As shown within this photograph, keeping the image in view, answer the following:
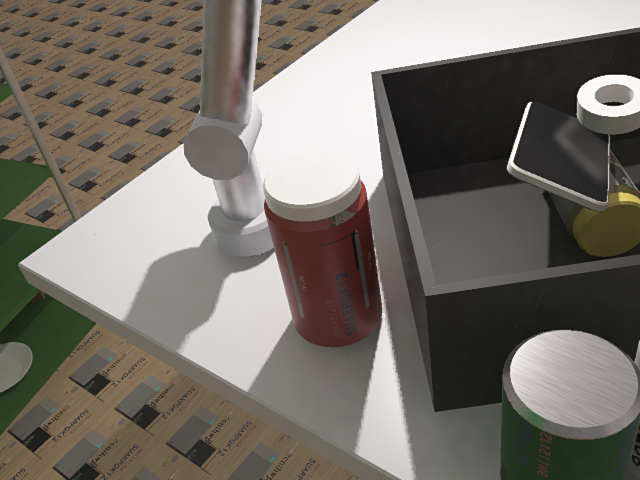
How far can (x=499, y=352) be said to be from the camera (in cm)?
47.2

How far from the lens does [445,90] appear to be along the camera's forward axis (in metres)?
0.671

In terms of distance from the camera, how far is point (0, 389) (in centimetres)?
146.1

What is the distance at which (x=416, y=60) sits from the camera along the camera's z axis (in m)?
0.921

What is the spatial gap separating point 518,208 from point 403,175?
0.594ft

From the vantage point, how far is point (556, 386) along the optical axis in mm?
382

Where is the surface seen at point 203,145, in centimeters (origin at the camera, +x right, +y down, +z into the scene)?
(-9.9, -8.0, 59.7)

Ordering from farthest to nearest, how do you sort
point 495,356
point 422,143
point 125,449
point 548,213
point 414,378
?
point 125,449 > point 422,143 > point 548,213 > point 414,378 > point 495,356

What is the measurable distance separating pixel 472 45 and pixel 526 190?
32.4cm

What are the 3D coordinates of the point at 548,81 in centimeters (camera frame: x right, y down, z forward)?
(21.7, -15.1, 67.1)

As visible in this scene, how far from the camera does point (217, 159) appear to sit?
60.5 cm

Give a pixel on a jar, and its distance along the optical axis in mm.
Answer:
[324,246], 495 mm

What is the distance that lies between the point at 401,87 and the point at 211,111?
18.9 centimetres

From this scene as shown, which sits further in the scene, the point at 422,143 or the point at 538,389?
the point at 422,143

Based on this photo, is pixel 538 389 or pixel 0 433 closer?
pixel 538 389

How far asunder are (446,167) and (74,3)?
2.979m

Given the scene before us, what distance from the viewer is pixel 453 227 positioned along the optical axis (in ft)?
2.152

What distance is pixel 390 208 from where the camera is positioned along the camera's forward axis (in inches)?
27.19
